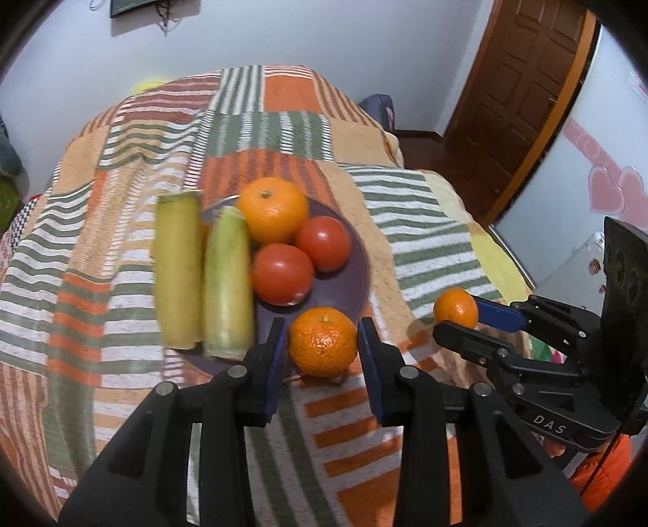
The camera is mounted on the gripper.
Question: Find the depth of pixel (296, 236). I need it in millimeters. Roughly is fine.
Answer: 201

Question: checking depth order, pixel (526, 242) or pixel (480, 211) nearer the camera?
Answer: pixel (526, 242)

Question: Would you say pixel (255, 326) lies more than 300 mm from where the camera is? True or false?
Answer: False

